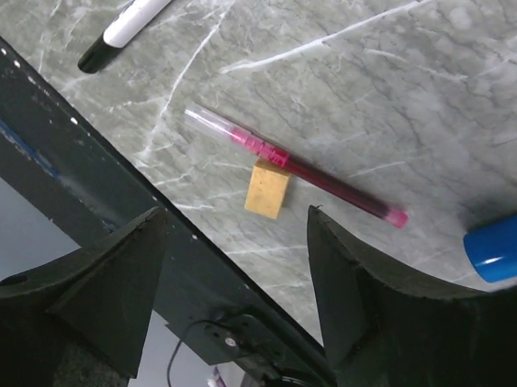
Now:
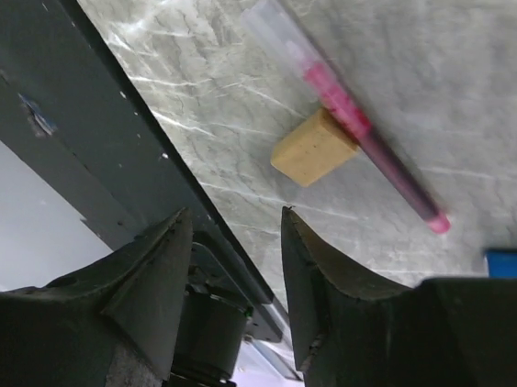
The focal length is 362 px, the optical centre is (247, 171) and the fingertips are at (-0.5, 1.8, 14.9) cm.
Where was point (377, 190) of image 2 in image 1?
[339, 208]
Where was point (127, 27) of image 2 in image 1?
[142, 153]
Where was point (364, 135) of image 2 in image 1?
[286, 163]
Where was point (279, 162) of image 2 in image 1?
[248, 204]
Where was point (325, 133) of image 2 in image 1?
[260, 170]
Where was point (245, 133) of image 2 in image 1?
[230, 197]
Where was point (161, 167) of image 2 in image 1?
[196, 248]
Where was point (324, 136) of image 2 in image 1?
[261, 172]
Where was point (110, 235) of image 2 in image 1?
[187, 332]
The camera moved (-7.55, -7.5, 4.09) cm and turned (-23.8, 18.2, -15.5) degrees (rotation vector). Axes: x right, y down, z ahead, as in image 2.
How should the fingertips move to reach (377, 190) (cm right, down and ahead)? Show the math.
Same point in image 1: (339, 208)
Lens distortion: small
Without the rotation = (339, 208) rotated by (23.8, -18.2, 15.5) degrees = (231, 63)
Disparity in x = 231 - 377 = -146 px
Pixels from centre = 231 - 247 = -16 px
Depth = (focal length * move right - pixels from centre * move ahead) / disparity = (362 * (-7.55) - (-16) * 4.09) / (-146) = (-2733.1 - (-65.44)) / (-146) = -2667.66 / (-146) = 18.3 cm
Right of the camera = (x - centre x) * depth / focal length = (377 - 247) * 18.3 / 362 = 6.6 cm
Down from the camera = (y - centre y) * depth / focal length = (190 - 171) * 18.3 / 362 = 1.0 cm
From the fingertips = (right, down, depth) - fingertips = (6.6, 1.0, 18.3) - (-0.5, 1.8, 14.9) = (7.1, -0.8, 3.4) cm
Would closing now pinch that exact spot? no
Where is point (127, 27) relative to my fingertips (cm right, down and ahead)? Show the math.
Same point in image 1: (142, 153)
Lens distortion: small
Without the rotation = (142, 153) rotated by (23.8, -18.2, 15.5) degrees = (7, -87)
Disparity in x = 7 - 127 = -120 px
Pixels from centre = 7 - 247 = -240 px
Depth = (focal length * move right - pixels from centre * move ahead) / disparity = (362 * (-7.55) - (-240) * 4.09) / (-120) = (-2733.1 - (-981.6)) / (-120) = -1751.5 / (-120) = 14.6 cm
Right of the camera = (x - centre x) * depth / focal length = (127 - 247) * 14.6 / 362 = -4.8 cm
Down from the camera = (y - centre y) * depth / focal length = (27 - 171) * 14.6 / 362 = -5.8 cm
From the fingertips = (right, down, depth) - fingertips = (-4.8, -5.8, 14.6) - (-0.5, 1.8, 14.9) = (-4.3, -7.6, -0.3) cm
Would closing now pinch that exact spot? no
